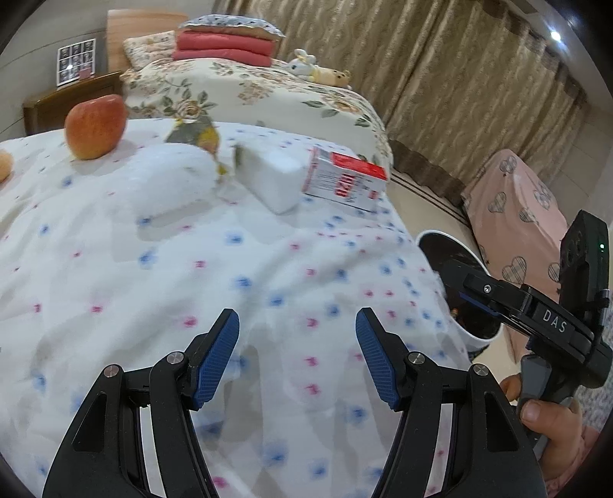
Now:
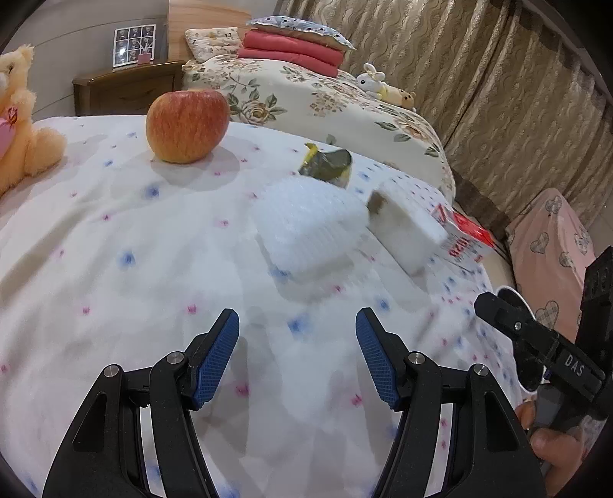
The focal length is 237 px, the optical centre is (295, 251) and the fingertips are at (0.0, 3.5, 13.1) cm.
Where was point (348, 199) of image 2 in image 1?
[197, 151]
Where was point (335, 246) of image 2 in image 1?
[187, 193]
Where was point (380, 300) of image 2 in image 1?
[232, 235]
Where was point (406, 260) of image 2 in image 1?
[270, 200]
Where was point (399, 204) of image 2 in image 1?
[251, 148]
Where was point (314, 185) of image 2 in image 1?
[173, 147]
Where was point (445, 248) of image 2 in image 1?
[325, 187]
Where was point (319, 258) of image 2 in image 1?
[172, 204]
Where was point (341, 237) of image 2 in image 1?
[193, 184]
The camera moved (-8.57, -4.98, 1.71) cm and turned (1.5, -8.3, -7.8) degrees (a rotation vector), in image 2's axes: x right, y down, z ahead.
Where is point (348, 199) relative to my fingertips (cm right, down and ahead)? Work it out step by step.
In image 1: (197, 151)
Lens distortion: too large to triangulate
Depth by eye ≈ 16.0 cm
Right of the camera ≈ 3.7 cm
Down from the camera ≈ -3.7 cm
Offset = (right, down, depth) - fingertips = (3.7, -3.7, 16.0) - (0.0, 3.5, 13.1) = (3.7, -7.2, 2.9) cm
Would closing now pinch that exact spot? no
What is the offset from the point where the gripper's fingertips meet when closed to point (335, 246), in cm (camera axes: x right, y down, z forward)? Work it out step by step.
In image 1: (187, 193)
Lens distortion: too large to triangulate
Depth by eye ≈ 15.7 cm
Right of the camera = (x - centre x) * depth / focal length = (335 - 295) * 15.7 / 237 = 2.6 cm
Down from the camera = (y - centre y) * depth / focal length = (246 - 251) * 15.7 / 237 = -0.3 cm
Offset = (right, down, depth) - fingertips = (2.6, -0.3, 15.7) - (0.0, 3.5, 13.1) = (2.6, -3.8, 2.6) cm
Would closing now pinch that exact spot? no
